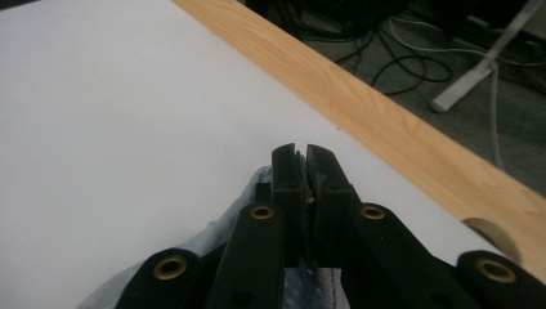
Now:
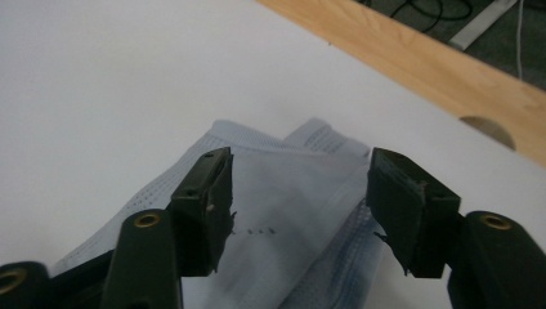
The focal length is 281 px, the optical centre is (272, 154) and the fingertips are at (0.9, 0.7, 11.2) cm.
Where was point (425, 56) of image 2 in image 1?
[430, 146]
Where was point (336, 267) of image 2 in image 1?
out of view
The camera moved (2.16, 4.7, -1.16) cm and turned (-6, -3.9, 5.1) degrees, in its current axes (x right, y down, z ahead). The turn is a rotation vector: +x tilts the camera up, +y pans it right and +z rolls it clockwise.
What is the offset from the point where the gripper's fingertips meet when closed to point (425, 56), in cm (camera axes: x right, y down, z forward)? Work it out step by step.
Match in image 1: (430, 146)
Lens distortion: small
Corrected for the turn = (430, 146) rotated by (6, 3.9, -5.1) degrees = (455, 100)
Shift in y = 100 - 56 = 44 px
Pixels from centre = 100 - 154 = -54 px
Depth = (focal length * move down - pixels from centre * move ahead) / shift = (281 * 4.7 - (-54) * (-1.16)) / 44 = (1320.7 - 62.64) / 44 = 1258.06 / 44 = 28.6 cm
Right of the camera: about 15.7 cm
Down from the camera: about -10.1 cm
From the fingertips = (right, down, depth) - fingertips = (15.7, -10.1, 28.6) - (0.9, 0.7, 11.2) = (14.8, -10.8, 17.4) cm
Between the fingers? no
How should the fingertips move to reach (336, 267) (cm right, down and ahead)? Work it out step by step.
Match in image 1: out of view, so can't triangulate
Depth: about 16.0 cm
Right of the camera = (x - centre x) * depth / focal length = (336 - 272) * 16.0 / 281 = 3.6 cm
Down from the camera = (y - centre y) * depth / focal length = (267 - 154) * 16.0 / 281 = 6.4 cm
From the fingertips = (right, down, depth) - fingertips = (3.6, 6.4, 16.0) - (0.9, 0.7, 11.2) = (2.7, 5.7, 4.8) cm
Between the fingers? no
